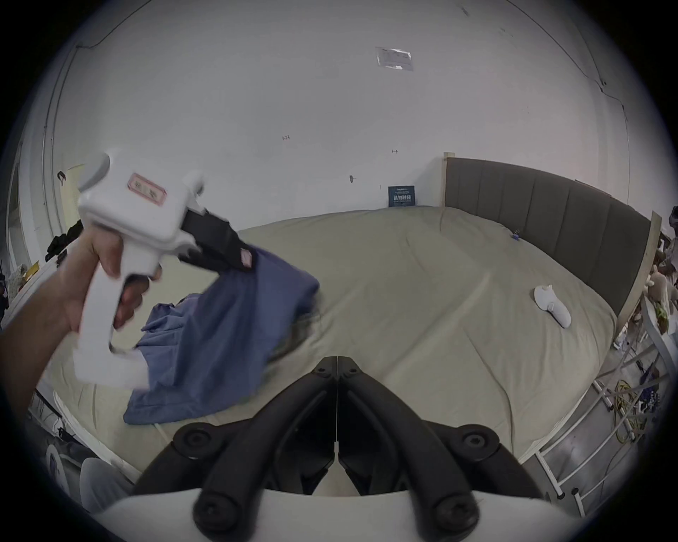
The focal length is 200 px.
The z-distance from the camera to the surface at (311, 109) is 846 mm.
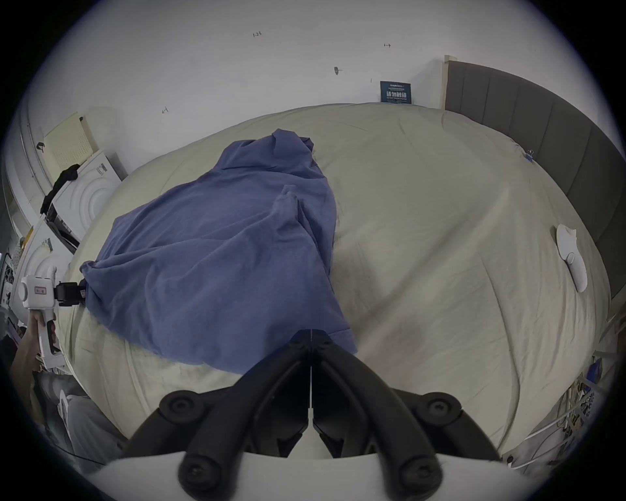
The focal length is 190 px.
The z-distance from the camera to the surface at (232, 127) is 687 mm.
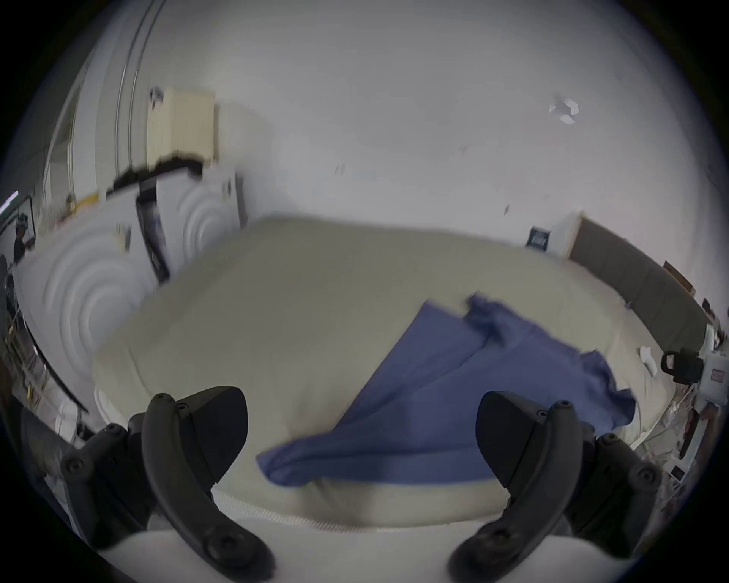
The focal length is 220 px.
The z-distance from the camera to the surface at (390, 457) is 236 mm.
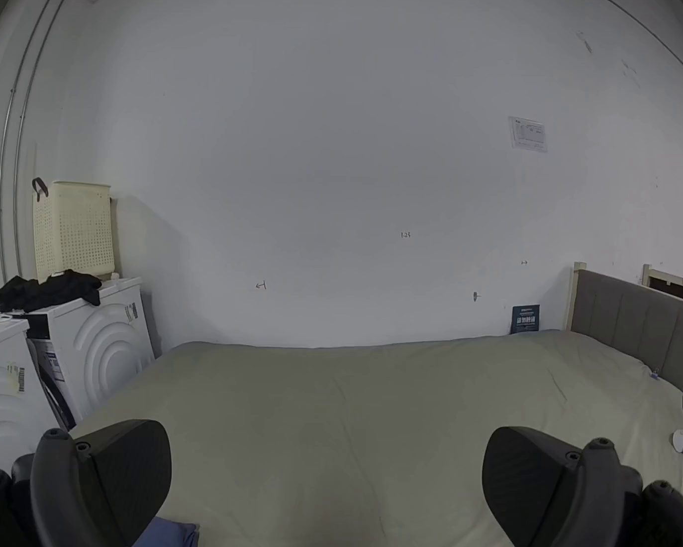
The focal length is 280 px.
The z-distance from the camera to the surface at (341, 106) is 1105 mm.
